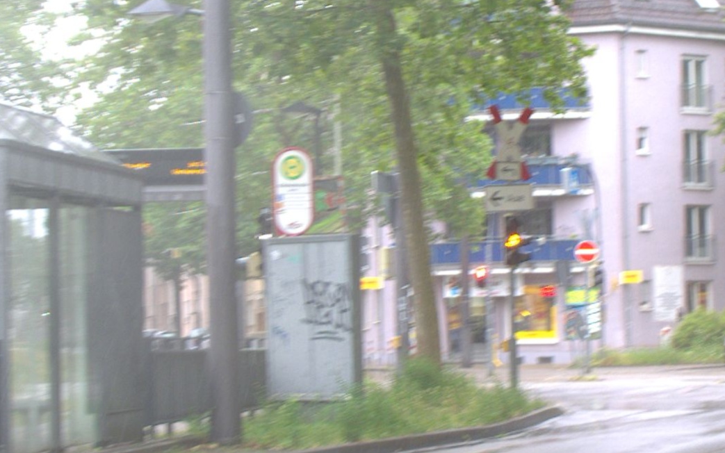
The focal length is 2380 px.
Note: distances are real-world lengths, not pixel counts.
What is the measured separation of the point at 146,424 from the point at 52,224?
323cm

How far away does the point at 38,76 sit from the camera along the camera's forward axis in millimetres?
77912

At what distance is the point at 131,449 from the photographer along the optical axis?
2153 centimetres

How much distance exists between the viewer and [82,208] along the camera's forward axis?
22963mm

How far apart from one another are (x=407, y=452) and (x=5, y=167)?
26.9ft

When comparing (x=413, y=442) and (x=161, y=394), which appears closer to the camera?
(x=161, y=394)

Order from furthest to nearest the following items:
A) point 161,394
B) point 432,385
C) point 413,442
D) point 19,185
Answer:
point 432,385 → point 413,442 → point 161,394 → point 19,185

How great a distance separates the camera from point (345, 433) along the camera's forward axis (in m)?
24.9

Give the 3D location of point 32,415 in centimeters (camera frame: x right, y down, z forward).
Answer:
(-264, 151, 1896)

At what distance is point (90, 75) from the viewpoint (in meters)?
79.6

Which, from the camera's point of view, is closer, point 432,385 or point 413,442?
point 413,442

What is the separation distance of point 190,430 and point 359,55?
9.69 m

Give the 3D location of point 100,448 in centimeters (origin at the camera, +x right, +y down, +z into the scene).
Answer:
(-228, 192, 2064)

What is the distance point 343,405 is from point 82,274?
6757 millimetres

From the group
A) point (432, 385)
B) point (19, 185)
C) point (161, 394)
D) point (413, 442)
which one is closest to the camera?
point (19, 185)

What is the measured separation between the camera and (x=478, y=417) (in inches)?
1253

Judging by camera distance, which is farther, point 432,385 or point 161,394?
point 432,385

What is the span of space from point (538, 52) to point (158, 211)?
17252mm

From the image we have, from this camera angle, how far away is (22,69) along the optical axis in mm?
77838

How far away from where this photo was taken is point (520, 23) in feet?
125

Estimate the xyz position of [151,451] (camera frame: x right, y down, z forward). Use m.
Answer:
(-1.93, 2.05, 21.69)

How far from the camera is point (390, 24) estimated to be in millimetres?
32324

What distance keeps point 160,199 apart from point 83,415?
330cm
